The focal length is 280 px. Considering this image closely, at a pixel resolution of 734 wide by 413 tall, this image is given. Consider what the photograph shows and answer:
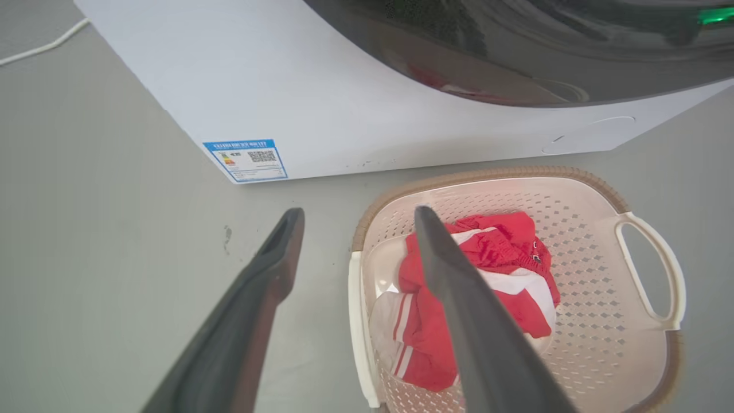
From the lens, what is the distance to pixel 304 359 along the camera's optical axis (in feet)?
1.199

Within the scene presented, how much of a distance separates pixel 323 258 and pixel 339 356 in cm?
13.0

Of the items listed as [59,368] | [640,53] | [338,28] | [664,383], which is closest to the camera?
[338,28]

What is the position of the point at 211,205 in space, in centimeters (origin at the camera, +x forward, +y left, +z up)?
(43.1, 23.7, -1.4)

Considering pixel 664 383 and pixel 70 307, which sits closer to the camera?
pixel 664 383

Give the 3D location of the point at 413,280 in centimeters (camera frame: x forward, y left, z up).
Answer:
(34.4, -5.9, -10.3)

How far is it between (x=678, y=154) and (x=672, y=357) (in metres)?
0.477

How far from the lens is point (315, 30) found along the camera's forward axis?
0.191 meters

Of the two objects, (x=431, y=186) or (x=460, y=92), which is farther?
(x=431, y=186)

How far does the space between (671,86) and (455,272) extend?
0.289m

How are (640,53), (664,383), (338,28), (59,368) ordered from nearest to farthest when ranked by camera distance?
(338,28) → (640,53) → (664,383) → (59,368)

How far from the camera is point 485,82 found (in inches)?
8.11

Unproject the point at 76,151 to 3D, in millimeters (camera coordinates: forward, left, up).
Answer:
(453, 487, 76)

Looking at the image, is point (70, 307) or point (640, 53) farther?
point (70, 307)

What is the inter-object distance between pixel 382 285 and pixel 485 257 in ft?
0.455

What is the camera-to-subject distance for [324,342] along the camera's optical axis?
37.3cm

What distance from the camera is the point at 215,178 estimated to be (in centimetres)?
44.7

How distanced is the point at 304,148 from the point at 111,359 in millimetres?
381

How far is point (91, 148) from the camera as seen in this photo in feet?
1.497

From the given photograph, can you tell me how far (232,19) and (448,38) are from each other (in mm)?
137

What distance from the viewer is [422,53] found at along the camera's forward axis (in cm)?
17.8

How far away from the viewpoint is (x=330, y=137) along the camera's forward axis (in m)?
0.329

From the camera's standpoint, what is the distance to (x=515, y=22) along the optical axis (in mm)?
168
